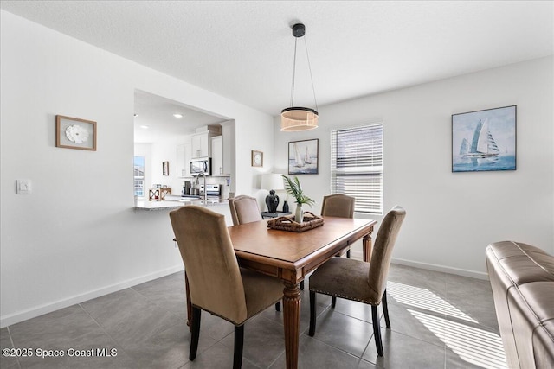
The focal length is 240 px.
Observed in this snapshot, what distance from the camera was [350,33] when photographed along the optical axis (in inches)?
84.5

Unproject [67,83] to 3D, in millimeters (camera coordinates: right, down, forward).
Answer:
(-1931, -936, 2227)

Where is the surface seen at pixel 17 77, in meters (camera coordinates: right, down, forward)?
(-2.12, -0.88, 1.97)

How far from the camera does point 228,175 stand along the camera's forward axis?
14.9 ft

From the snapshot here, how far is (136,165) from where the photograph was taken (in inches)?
286

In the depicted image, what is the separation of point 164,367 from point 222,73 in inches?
114

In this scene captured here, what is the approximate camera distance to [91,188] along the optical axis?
238 centimetres

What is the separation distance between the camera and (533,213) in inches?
104

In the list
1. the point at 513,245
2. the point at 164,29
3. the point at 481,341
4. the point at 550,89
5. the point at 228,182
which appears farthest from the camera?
the point at 228,182

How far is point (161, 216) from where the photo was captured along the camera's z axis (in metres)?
3.01

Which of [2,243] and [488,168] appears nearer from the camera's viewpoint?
[2,243]

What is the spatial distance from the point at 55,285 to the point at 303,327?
7.28 ft

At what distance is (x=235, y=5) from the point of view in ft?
6.04

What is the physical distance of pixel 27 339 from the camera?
1.75 m

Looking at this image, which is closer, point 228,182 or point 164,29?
point 164,29

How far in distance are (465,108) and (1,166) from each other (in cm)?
470

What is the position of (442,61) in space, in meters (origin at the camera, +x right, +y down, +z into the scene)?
(1.83, -1.36, 2.67)

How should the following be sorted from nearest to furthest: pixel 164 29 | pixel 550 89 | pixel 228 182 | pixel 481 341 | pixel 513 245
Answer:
pixel 513 245
pixel 481 341
pixel 164 29
pixel 550 89
pixel 228 182

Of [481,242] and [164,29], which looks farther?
[481,242]

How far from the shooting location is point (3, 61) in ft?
6.27

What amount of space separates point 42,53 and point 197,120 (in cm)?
268

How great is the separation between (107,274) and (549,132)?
15.9 feet

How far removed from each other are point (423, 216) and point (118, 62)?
4.13 meters
